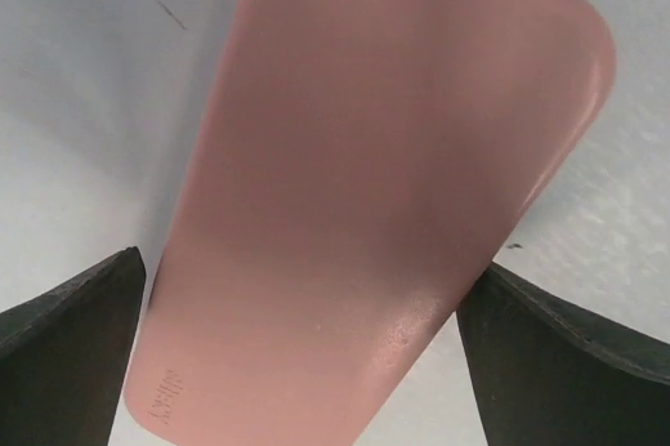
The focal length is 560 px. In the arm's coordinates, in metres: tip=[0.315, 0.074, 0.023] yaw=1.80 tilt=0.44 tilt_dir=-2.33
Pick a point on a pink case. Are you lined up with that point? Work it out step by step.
Pink case: at (412, 85)
Where the gripper would land: (296, 265)
Error right in the image ≈ 0.026 m
Error up in the image ≈ 0.055 m
Image right, in the arm's axes = (cos(yaw), sin(yaw)) = (cos(1.80), sin(1.80)) = (-0.227, 0.974)
Image up, in the arm's axes = (-sin(yaw), cos(yaw)) = (-0.974, -0.227)
Move = error right × image right + error up × image up = 0.026 × (-0.227, 0.974) + 0.055 × (-0.974, -0.227) = (-0.059, 0.013) m
Target = tip + move = (0.315, 0.074) + (-0.059, 0.013) = (0.256, 0.087) m
Distance to move = √((-0.059)² + 0.013²) = 0.060 m
Lined up (within 0.02 m)? 0.060 ≥ 0.02, so no
